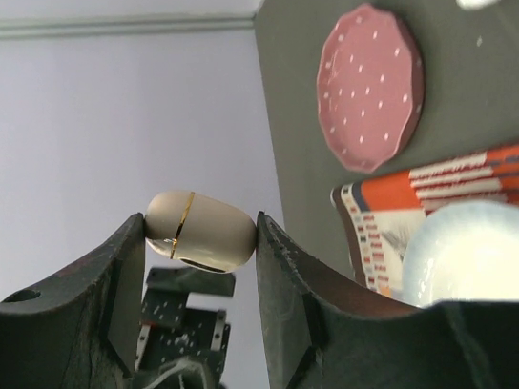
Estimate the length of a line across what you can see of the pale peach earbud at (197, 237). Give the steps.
Actual size ≈ 2.7 cm
Endpoints: (188, 263), (211, 199)
Size in pixels = sqrt((211 - 188)^2 + (263 - 199)^2) = 68 px
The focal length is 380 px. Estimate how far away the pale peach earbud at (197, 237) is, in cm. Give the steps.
Depth = focal length * actual size / size in pixels = 380 * 2.7 / 68 = 15.1 cm
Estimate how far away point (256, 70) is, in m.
0.882
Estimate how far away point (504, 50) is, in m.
0.294
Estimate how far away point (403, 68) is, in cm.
39.1
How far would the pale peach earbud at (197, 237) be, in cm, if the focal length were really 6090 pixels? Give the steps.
Depth = focal length * actual size / size in pixels = 6090 * 2.7 / 68 = 241.8 cm
